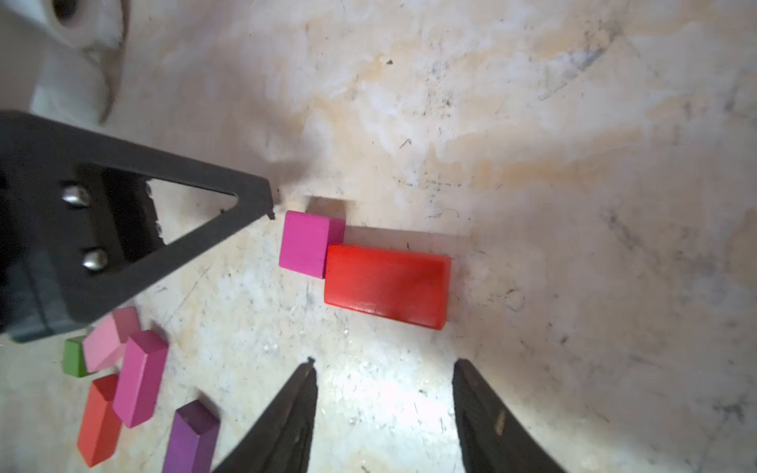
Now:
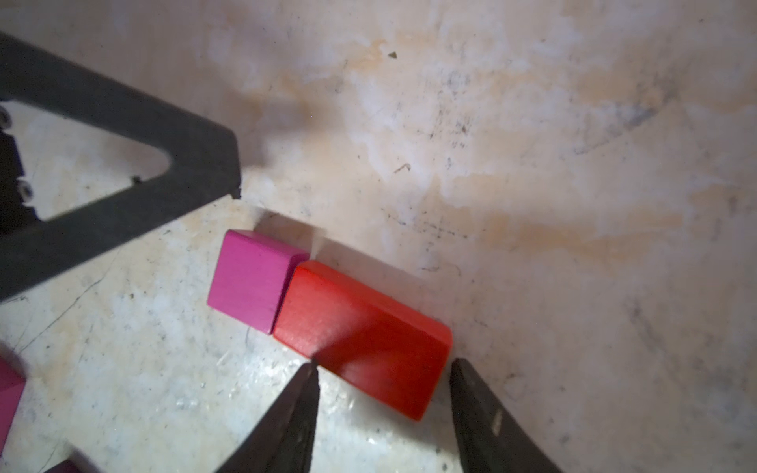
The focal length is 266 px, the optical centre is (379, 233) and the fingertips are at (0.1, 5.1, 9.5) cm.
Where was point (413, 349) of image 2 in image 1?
[425, 280]
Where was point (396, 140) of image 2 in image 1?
[398, 124]
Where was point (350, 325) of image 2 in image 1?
[374, 275]
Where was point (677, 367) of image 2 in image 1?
[658, 261]
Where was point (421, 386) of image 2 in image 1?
[436, 305]
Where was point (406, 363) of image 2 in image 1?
[421, 292]
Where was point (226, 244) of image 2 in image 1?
[287, 224]
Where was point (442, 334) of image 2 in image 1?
[444, 260]
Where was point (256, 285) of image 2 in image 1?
[309, 247]
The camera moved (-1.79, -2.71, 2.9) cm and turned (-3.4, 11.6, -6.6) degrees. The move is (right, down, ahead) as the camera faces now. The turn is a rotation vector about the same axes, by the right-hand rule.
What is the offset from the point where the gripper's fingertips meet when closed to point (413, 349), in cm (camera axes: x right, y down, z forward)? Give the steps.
Match in image 1: (425, 280)
Lens distortion: small
With the camera's turn undone = (425, 280) rotated by (3.4, -11.6, 6.6) degrees = (366, 265)
Shift in y = 265 - 349 = -84 px
Pixels from centre = 265 - 233 = 32 px
Depth = (focal length * move down - pixels from centre * move ahead) / shift = (266 * (-2.71) - 32 * 2.9) / (-84) = (-720.86 - 92.8) / (-84) = -813.66 / (-84) = 9.7 cm
Right of the camera: about 1.2 cm
Down from the camera: about 3.9 cm
From the fingertips = (right, down, depth) - fingertips = (1.2, 3.9, 9.7) - (0.1, 5.1, 9.5) = (1.1, -1.2, 0.2) cm
Is that point where the fingertips would close? maybe
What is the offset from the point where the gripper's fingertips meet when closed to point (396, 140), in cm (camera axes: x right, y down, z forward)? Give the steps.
Match in image 1: (398, 124)
Lens distortion: small
With the camera's turn undone = (398, 124) rotated by (3.4, -11.6, 6.6) degrees = (358, 105)
Shift in x = 358 - 396 = -38 px
Pixels from centre = 358 - 379 = -21 px
Depth = (focal length * move right - pixels from centre * move ahead) / shift = (266 * (-1.79) - (-21) * 2.9) / (-38) = (-476.14 - (-60.9)) / (-38) = -415.24 / (-38) = 10.9 cm
Right of the camera: about 0.7 cm
Down from the camera: about -3.6 cm
From the fingertips = (right, down, depth) - fingertips = (0.7, -3.6, 10.9) - (0.1, 5.1, 9.5) = (0.6, -8.7, 1.4) cm
Is that point where the fingertips would close? no
